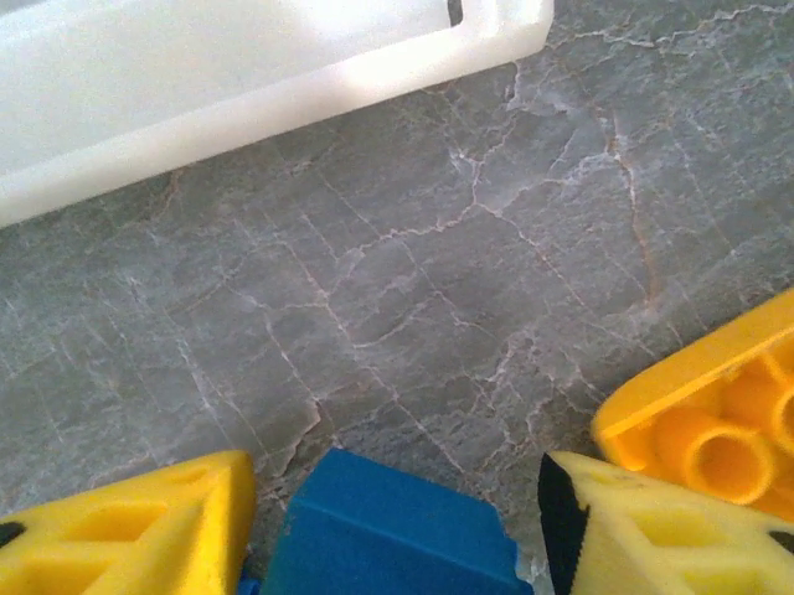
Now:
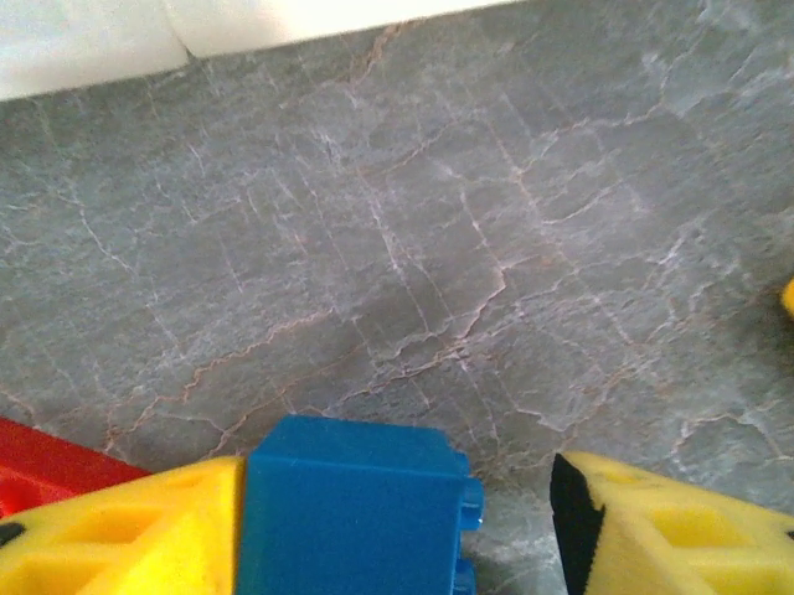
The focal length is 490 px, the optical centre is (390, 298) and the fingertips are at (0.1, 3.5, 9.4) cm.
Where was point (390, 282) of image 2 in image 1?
[203, 421]
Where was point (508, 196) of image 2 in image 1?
[315, 322]
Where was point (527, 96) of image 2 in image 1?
[328, 212]
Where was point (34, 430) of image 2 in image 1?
out of view
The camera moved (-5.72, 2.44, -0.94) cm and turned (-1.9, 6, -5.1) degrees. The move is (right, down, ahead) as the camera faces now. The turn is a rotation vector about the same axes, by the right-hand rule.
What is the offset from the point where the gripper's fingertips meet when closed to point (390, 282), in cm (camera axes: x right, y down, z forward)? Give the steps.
In image 1: (203, 421)
Lens distortion: small
With the camera's turn undone = (203, 421) rotated by (1.9, -6, 5.1) degrees = (133, 389)
Shift in x = 133 − 390 = -257 px
Pixels from centre = 133 − 390 = -257 px
Depth = (focal length × move right − pixels from centre × move ahead) ÷ shift = (490 × (-5.72) − (-257) × (-0.94)) ÷ (-257) = (-2802.8 − 241.58) ÷ (-257) = -3044.38 ÷ (-257) = 11.8 cm
Right of the camera = (x − centre x) × depth ÷ focal length = (390 − 390) × 11.8 ÷ 490 = 0.0 cm
Down from the camera = (y − centre y) × depth ÷ focal length = (282 − 298) × 11.8 ÷ 490 = -0.4 cm
From the fingertips = (right, down, depth) − fingertips = (0.0, -0.4, 11.8) − (0.1, 3.5, 9.4) = (-0.1, -3.9, 2.4) cm
Is that point where the fingertips would close? no
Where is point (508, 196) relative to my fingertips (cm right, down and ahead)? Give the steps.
In image 1: (315, 322)
Lens distortion: small
With the camera's turn undone = (315, 322) rotated by (1.9, -6, 5.1) degrees = (260, 297)
Shift in x = 260 − 508 = -248 px
Pixels from centre = 260 − 390 = -130 px
Depth = (focal length × move right − pixels from centre × move ahead) ÷ shift = (490 × (-5.72) − (-130) × (-0.94)) ÷ (-248) = (-2802.8 − 122.2) ÷ (-248) = -2925 ÷ (-248) = 11.8 cm
Right of the camera = (x − centre x) × depth ÷ focal length = (508 − 390) × 11.8 ÷ 490 = 2.8 cm
Down from the camera = (y − centre y) × depth ÷ focal length = (196 − 298) × 11.8 ÷ 490 = -2.5 cm
From the fingertips = (right, down, depth) − fingertips = (2.8, -2.5, 11.8) − (0.1, 3.5, 9.4) = (2.7, -6.0, 2.4) cm
Is that point where the fingertips would close? no
